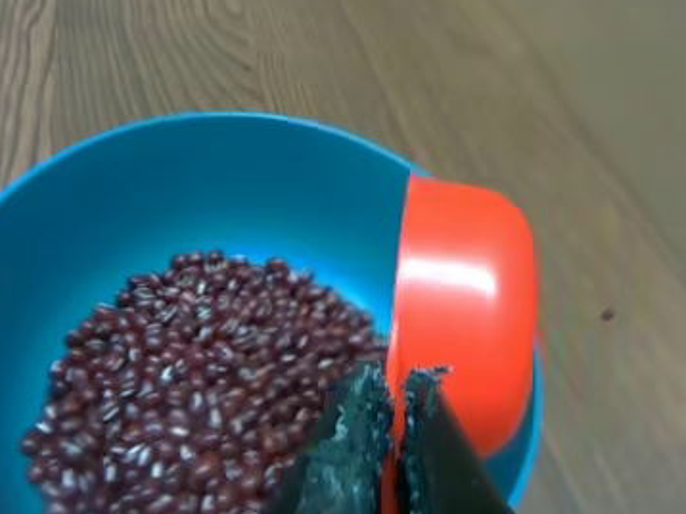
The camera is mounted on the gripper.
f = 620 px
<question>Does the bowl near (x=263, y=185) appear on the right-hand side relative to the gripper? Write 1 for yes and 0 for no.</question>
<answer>0</answer>
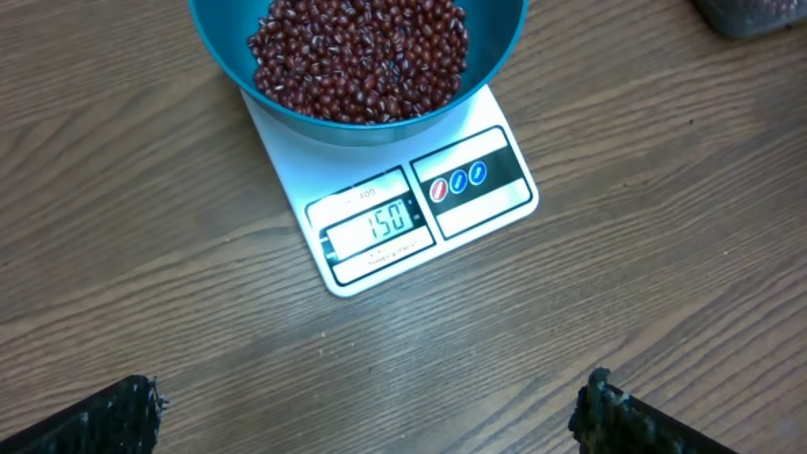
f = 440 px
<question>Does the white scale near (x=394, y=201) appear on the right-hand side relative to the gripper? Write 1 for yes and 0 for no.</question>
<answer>1</answer>
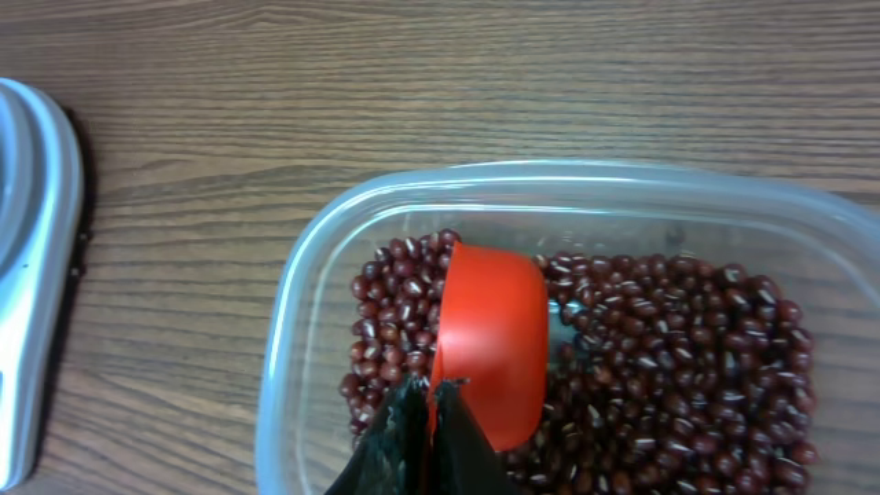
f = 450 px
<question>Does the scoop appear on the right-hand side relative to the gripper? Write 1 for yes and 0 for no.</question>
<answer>1</answer>
